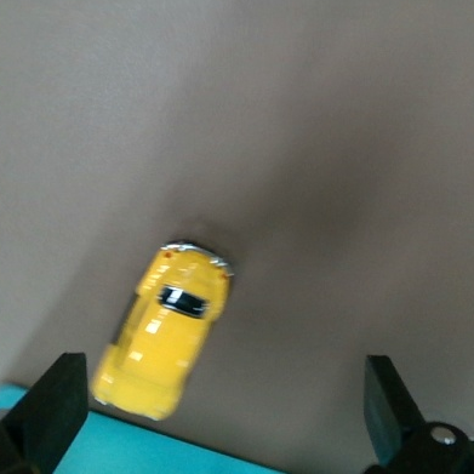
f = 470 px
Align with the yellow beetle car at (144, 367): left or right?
left

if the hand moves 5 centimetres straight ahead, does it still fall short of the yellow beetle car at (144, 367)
yes

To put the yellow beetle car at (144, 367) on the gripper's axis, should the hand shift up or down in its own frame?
down

